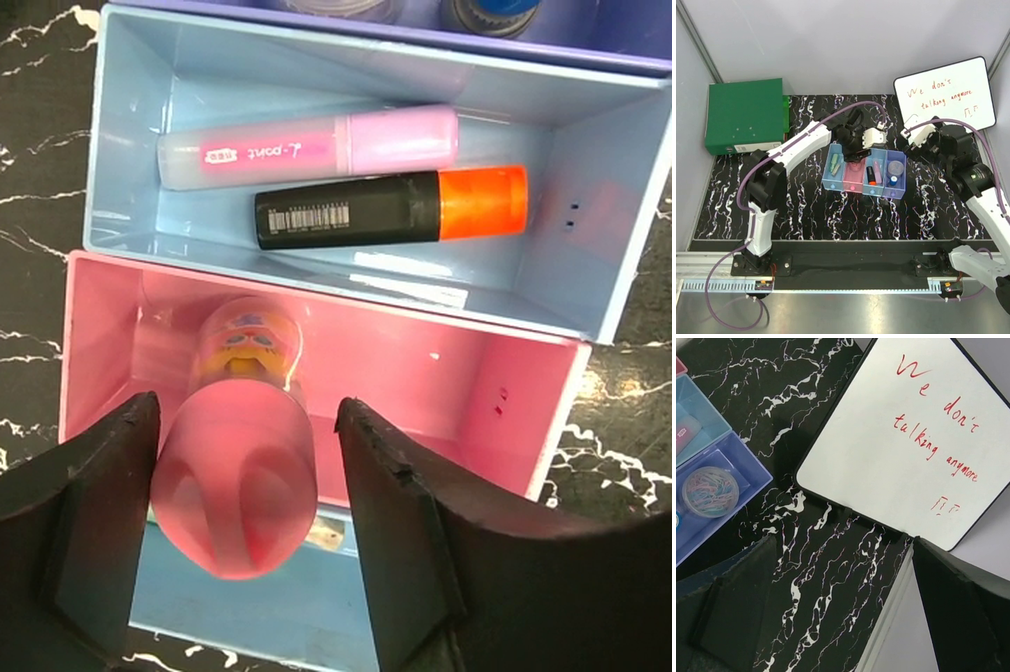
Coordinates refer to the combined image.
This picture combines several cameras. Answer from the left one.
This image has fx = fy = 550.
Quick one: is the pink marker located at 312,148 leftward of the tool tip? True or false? false
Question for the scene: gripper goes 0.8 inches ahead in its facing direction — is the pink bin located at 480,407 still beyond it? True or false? true
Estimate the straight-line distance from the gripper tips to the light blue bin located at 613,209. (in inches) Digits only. 4.9
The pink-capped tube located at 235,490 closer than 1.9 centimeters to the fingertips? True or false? false
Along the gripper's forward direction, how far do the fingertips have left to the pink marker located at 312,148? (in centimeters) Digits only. 11.1
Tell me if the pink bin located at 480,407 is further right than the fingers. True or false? true
